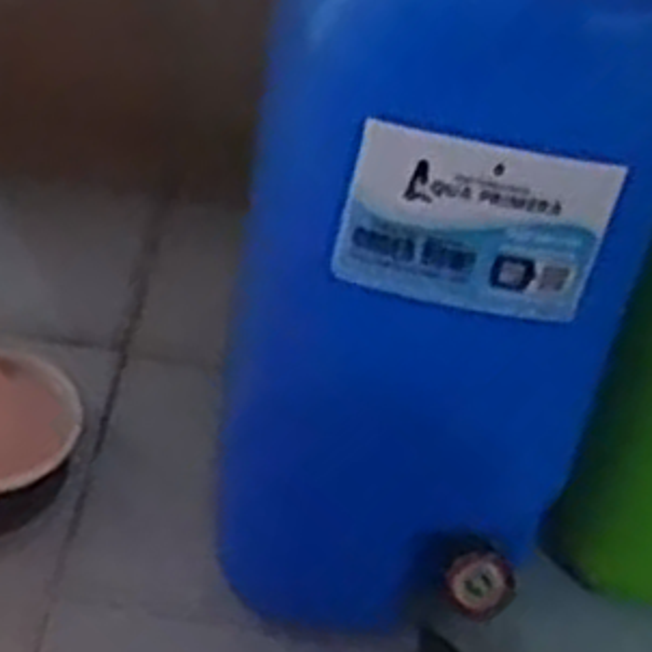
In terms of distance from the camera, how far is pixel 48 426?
2.896 feet

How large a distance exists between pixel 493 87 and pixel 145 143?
0.493m

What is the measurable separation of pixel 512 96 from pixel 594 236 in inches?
2.81

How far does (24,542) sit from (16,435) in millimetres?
59

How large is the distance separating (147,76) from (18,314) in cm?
17.8

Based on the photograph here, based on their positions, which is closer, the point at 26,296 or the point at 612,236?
the point at 612,236

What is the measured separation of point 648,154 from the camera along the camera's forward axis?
64.0 centimetres

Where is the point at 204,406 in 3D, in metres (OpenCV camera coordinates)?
(-0.071, 0.047, 0.916)

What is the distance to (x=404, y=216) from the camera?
25.33 inches

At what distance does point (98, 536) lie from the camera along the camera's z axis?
2.784 feet

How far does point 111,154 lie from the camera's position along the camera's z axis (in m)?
1.080

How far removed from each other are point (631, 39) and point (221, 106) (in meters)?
0.465

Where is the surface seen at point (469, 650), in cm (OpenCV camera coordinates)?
(7.5, 17.0, 83.0)

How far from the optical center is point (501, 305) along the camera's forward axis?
0.670 meters

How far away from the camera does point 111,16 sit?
101.8cm

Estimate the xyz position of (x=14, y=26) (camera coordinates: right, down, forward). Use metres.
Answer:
(-0.208, -0.199, 1.045)

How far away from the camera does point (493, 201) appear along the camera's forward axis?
2.085 feet

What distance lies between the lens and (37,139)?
1087 millimetres

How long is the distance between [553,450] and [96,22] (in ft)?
1.446
